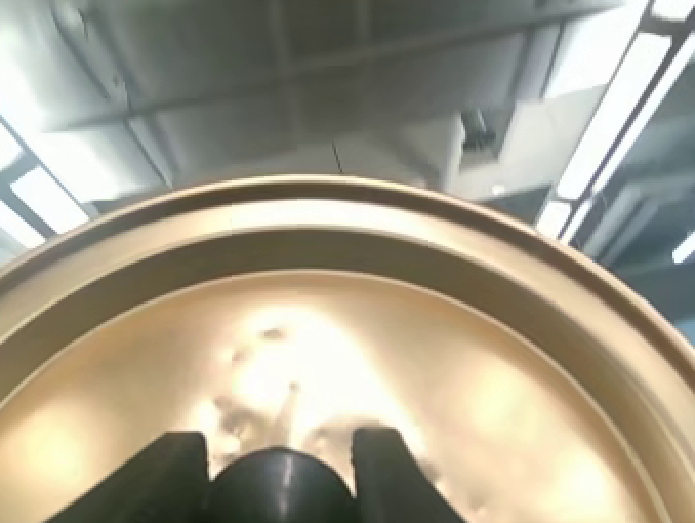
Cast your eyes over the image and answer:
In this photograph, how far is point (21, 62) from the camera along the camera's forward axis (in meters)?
2.15

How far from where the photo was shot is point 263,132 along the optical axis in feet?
8.60

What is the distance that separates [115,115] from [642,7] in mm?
1539

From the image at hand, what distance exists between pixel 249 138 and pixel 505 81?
85.2cm

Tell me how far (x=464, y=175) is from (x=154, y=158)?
143.6 centimetres

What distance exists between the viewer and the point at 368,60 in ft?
7.72

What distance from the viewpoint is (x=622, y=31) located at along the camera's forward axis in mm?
2422

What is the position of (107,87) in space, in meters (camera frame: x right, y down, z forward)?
(-0.673, -0.489, 2.284)

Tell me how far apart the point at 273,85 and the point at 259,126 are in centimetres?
22.0

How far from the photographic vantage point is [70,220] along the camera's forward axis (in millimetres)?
2647

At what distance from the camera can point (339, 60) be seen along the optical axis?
233.1 cm

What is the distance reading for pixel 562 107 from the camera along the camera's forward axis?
313.3 cm

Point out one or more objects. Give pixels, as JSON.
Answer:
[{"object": "golden lid", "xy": [529, 419]}]

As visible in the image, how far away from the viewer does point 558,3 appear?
2240 mm

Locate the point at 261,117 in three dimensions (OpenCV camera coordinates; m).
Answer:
(-0.269, -0.450, 2.542)
